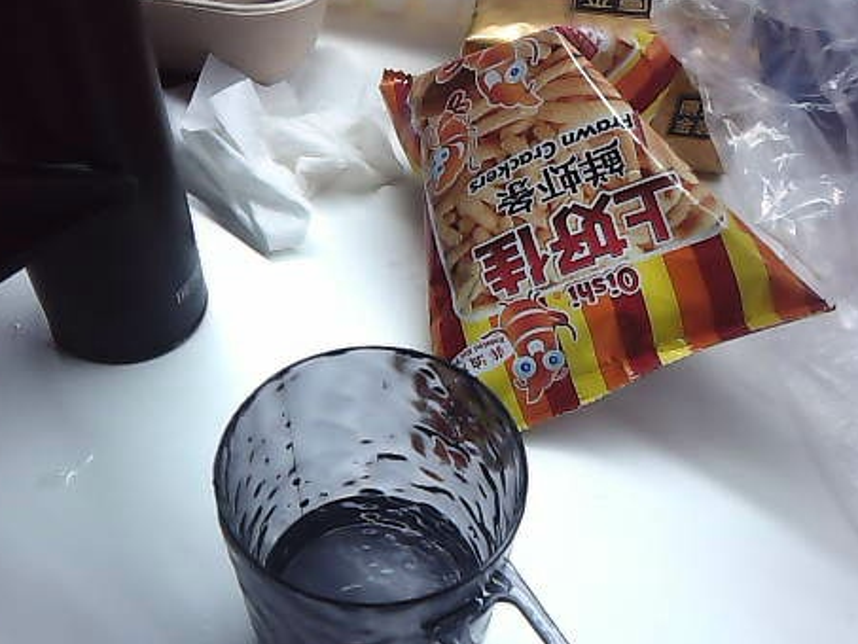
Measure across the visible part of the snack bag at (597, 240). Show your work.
Real span ~ 14.2 cm
Edges: (519, 39), (649, 371)
Apparent span = sqrt((649 - 519)**2 + (371 - 39)**2) = 357 px
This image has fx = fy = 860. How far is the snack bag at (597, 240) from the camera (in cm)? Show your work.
Depth = focal length * real span / apparent span = 860 * 14.2 / 357 = 34.2 cm
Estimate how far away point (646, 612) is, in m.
0.296
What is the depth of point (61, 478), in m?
0.317
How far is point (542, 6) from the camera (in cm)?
40.8
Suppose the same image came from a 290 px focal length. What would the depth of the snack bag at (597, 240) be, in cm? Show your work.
Depth = focal length * real span / apparent span = 290 * 14.2 / 357 = 11.5 cm
